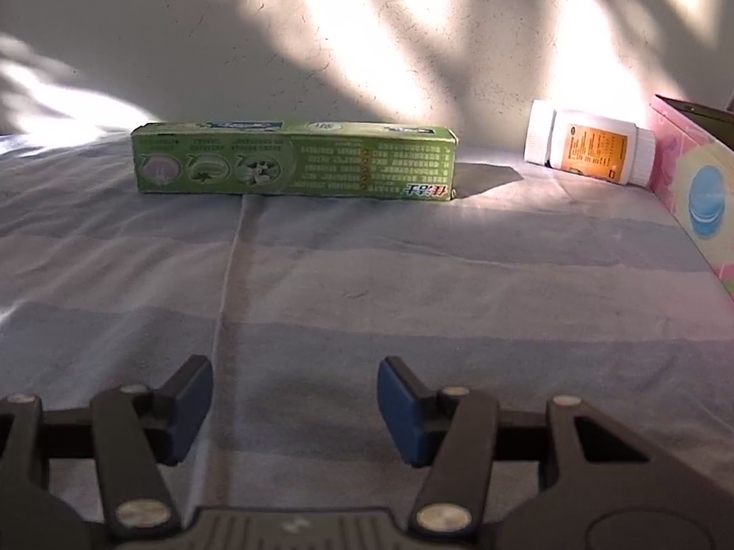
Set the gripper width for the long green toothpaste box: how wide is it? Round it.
roughly 4 centimetres
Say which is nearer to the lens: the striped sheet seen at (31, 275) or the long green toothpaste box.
the striped sheet
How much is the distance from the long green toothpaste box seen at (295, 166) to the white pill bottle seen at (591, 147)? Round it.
roughly 22 centimetres
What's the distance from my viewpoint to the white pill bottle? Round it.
roughly 33 centimetres
